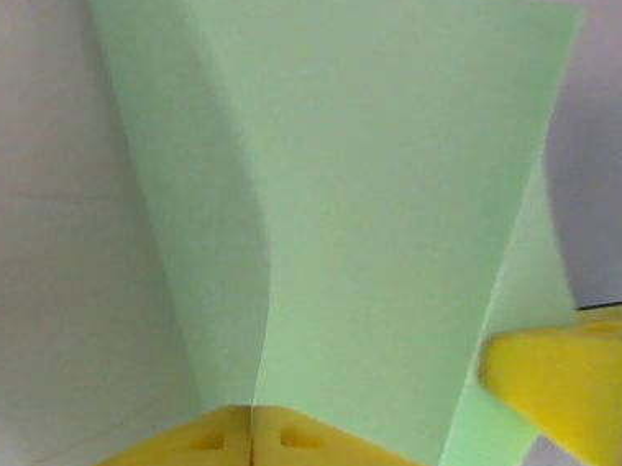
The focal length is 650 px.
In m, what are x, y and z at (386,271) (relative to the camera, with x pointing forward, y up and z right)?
(0.169, -0.010, 0.019)

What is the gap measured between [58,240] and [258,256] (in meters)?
0.046

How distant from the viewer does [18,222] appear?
102mm

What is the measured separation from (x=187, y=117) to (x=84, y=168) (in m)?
0.023

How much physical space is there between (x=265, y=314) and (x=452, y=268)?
0.066 m

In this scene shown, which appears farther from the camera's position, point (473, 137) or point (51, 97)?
point (473, 137)

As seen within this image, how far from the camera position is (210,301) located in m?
0.132

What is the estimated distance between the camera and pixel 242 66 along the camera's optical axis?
0.422 ft

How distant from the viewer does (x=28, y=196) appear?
0.102 metres

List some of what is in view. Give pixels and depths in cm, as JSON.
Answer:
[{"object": "paper", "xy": [373, 186], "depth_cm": 16.1}]

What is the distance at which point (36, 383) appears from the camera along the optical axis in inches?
4.29

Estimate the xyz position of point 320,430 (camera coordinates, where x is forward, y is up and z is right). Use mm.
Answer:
(83, -25, 1)

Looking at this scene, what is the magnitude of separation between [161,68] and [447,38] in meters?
0.087

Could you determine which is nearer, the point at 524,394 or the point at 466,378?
the point at 524,394

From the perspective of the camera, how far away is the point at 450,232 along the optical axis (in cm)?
18.4

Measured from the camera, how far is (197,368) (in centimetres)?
13.3

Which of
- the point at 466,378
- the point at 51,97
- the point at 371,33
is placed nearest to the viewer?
the point at 51,97

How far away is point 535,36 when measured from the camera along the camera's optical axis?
0.200 meters
